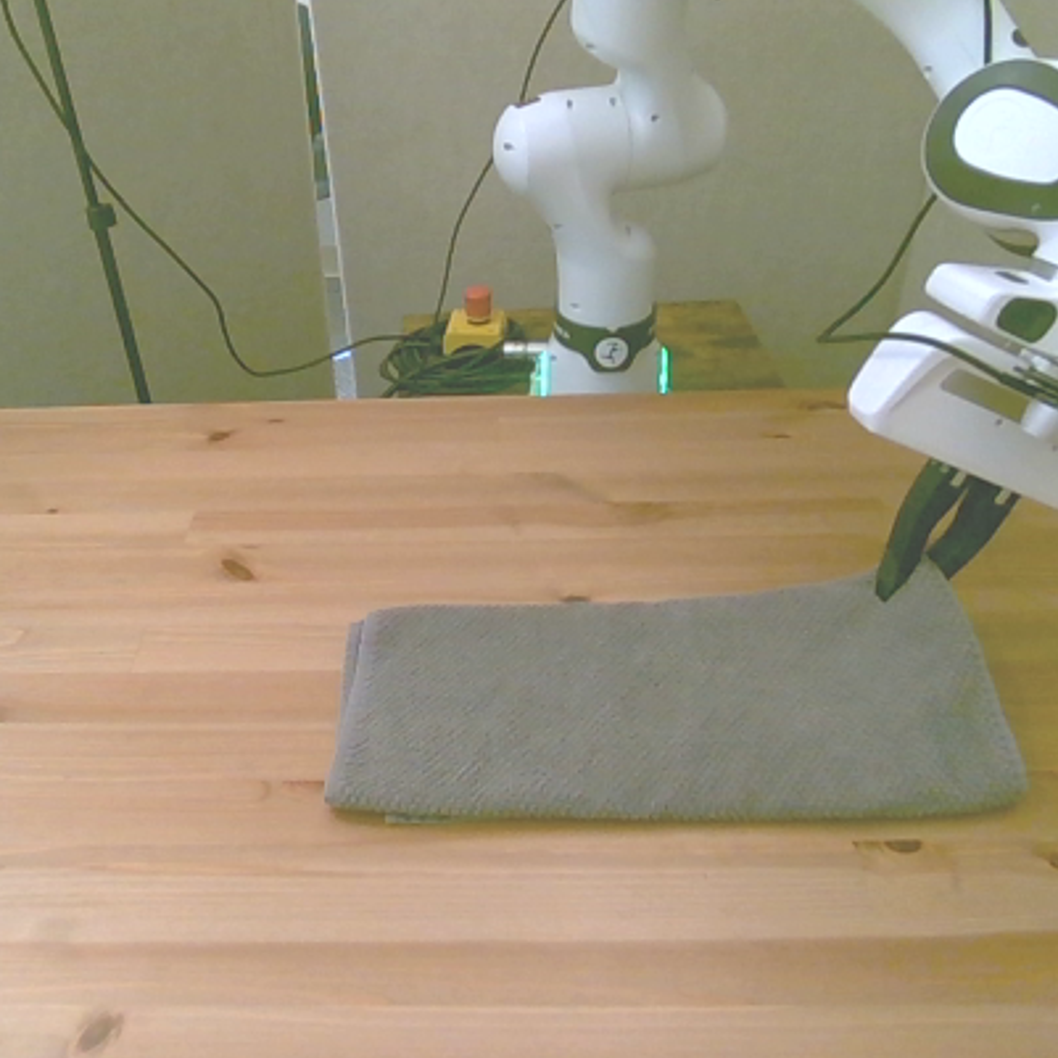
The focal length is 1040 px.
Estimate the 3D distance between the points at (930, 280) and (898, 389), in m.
0.074
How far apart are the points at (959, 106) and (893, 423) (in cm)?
18.9
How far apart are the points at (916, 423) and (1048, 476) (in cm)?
9.9
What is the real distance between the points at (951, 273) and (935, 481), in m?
0.126
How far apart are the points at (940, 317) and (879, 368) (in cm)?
4.2
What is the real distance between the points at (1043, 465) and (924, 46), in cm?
31.2
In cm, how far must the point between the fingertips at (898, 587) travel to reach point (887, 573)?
1.7
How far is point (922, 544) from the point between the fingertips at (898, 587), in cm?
3.9
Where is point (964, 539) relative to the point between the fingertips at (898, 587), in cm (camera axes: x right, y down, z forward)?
3.1, -3.2, -2.5
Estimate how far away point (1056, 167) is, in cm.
57.0
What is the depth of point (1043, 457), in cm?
62.5
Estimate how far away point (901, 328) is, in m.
0.609
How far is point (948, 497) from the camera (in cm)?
63.9
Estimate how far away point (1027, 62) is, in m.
0.590
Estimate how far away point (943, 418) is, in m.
0.607
